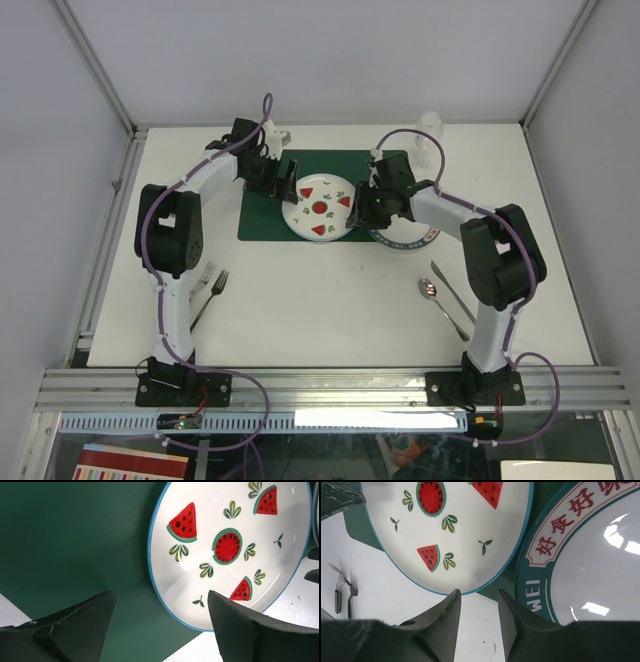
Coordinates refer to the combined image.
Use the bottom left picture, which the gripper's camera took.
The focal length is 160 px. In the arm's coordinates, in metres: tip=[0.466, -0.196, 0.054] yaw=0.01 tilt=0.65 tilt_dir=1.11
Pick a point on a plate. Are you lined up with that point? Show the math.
Plate: pixel (177, 583)
Spot straight below the gripper: (156, 588)
Gap right in the picture ≈ 0.026 m
Gap up in the picture ≈ -0.001 m
Picture right, in the arm's axes = (cos(yaw), sin(yaw)) = (cos(0.01), sin(0.01)) = (1.000, 0.010)
Picture up, in the arm's axes = (-sin(yaw), cos(yaw)) = (-0.010, 1.000)
Move = gap right · picture right + gap up · picture up = 0.026 · (1.000, 0.010) + (-0.001) · (-0.010, 1.000) = (0.026, -0.001) m
Target = tip + move = (0.466, -0.196) + (0.026, -0.001) = (0.492, -0.197) m
Distance to move = √(0.026² + (-0.001)²) = 0.026 m
Lined up (within 0.02 m)? 0.026 ≥ 0.02, so no
